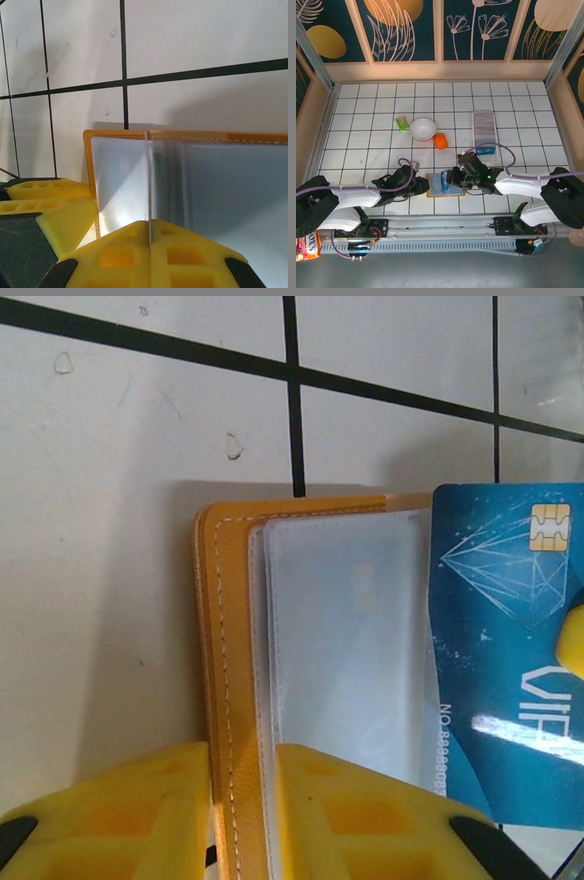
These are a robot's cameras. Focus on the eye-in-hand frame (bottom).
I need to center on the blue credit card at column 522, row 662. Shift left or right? Right.
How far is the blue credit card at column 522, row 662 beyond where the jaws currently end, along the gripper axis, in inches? Approx. 1.1in.
